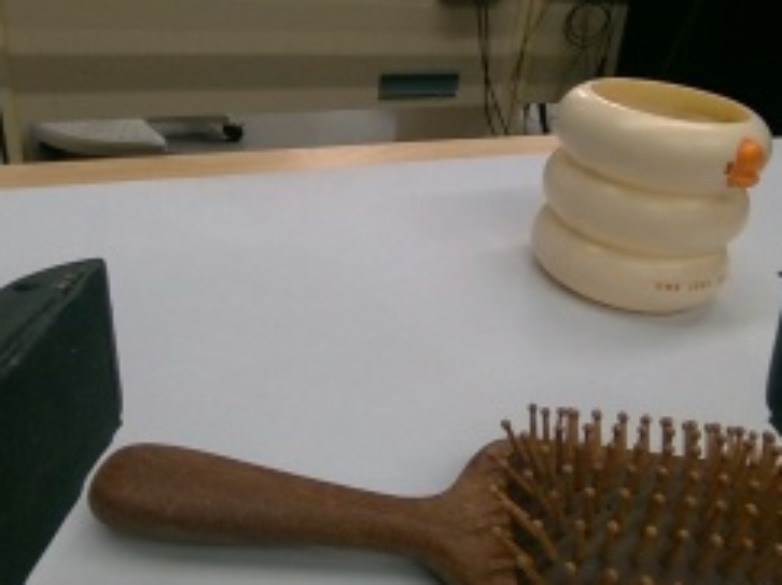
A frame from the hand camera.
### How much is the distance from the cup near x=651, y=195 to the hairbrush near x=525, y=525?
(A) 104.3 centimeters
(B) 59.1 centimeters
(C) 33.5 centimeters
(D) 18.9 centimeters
(D)

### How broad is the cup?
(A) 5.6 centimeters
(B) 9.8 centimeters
(B)

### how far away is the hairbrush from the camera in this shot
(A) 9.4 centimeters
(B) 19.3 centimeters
(B)

